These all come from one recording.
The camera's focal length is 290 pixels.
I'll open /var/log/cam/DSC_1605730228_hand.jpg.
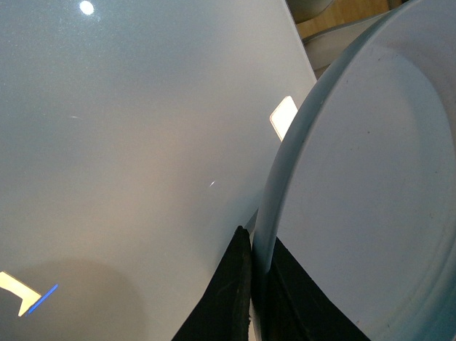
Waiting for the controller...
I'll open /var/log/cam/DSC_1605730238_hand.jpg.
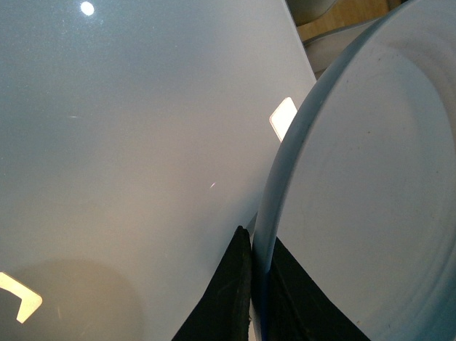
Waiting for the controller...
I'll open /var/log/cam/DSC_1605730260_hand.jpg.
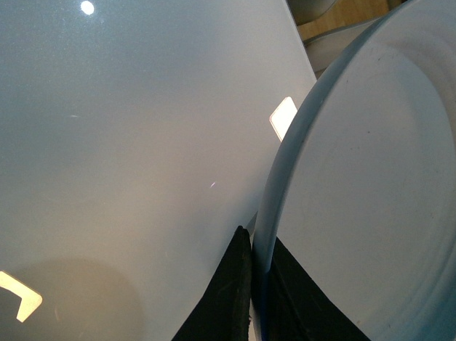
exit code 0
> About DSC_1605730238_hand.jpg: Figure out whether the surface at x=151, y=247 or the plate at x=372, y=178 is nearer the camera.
The plate at x=372, y=178.
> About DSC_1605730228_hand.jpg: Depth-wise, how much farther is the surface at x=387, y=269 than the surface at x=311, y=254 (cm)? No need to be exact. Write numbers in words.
Four centimetres.
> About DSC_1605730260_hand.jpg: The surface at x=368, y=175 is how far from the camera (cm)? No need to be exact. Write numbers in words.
Fourteen centimetres.
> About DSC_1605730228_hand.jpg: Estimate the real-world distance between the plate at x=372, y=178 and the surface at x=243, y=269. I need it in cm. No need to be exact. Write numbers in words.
Ten centimetres.
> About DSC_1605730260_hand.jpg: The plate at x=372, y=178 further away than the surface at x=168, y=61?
Nope.
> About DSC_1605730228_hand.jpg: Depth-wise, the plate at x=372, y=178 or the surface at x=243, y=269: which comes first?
The surface at x=243, y=269.
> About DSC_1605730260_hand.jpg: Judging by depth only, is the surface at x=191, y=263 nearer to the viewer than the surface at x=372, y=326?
Nope.
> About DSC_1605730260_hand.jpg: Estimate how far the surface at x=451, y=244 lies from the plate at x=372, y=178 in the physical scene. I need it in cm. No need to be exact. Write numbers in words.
Eleven centimetres.
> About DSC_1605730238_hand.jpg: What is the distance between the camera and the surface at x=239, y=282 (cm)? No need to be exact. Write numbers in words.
Seven centimetres.
